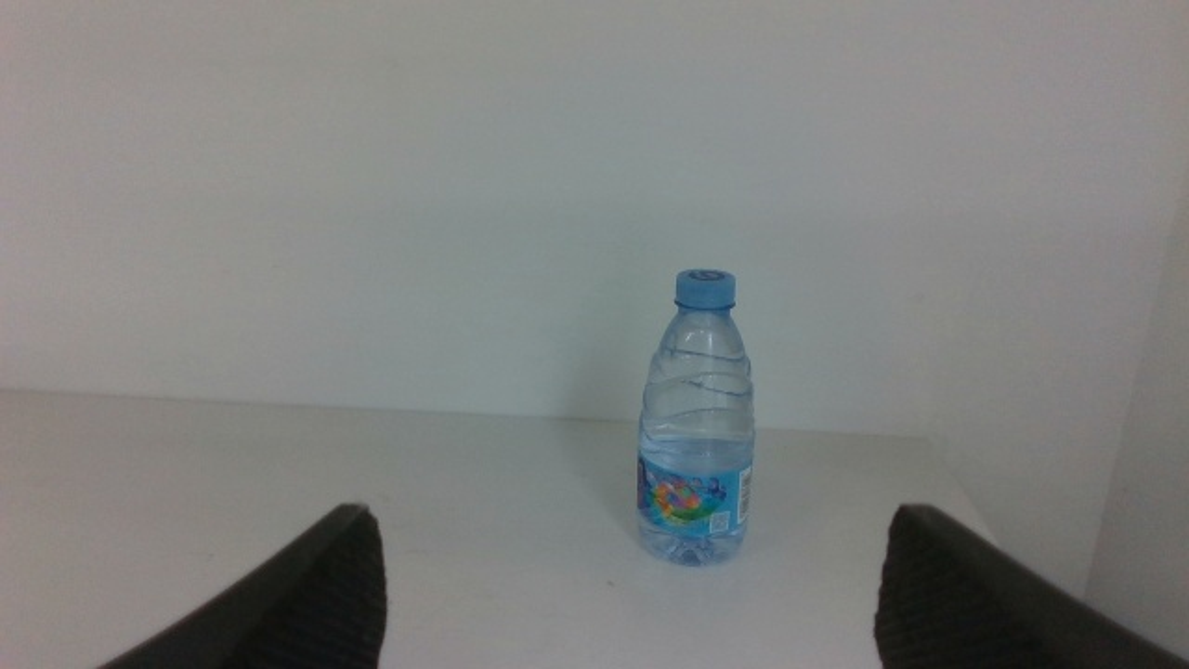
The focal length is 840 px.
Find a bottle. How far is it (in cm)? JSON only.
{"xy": [695, 415], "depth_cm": 45.7}
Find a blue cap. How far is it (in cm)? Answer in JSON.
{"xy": [703, 285], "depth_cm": 43.8}
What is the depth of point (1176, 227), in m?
0.592
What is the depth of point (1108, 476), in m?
0.660
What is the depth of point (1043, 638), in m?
0.081
